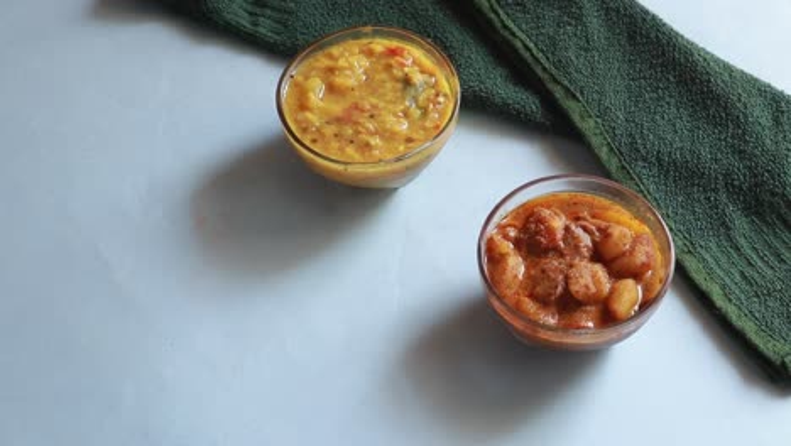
Query: Range to the glass bowl with yellow curry at column 369, row 105 in cm?
Result: 80.2
Query: How far away does the glass bowl at column 577, row 333 sit from the point where this was shot in cm?
Result: 68.9
Query: The spot at column 12, row 112: more than 200 centimetres from the lens or not? Return a boolean.
Result: False
Query: distance camera the glass bowl with orange curry at column 575, row 261
Measure in cm.
Result: 71.5
Query: Distance of the spot at column 749, row 112 from the lens in cm?
Result: 81.0
Query: Verify: the bowl rim at column 578, row 330 has smaller depth from the camera than the spot at column 24, row 179. Return a boolean.
Result: True
Query: In this picture, how far from the camera is the spot at column 665, row 325 in cm?
Result: 74.8
Query: The glass bowl at column 577, row 333 from the bowl rim at column 578, row 330, distance in cm?
Result: 0.2
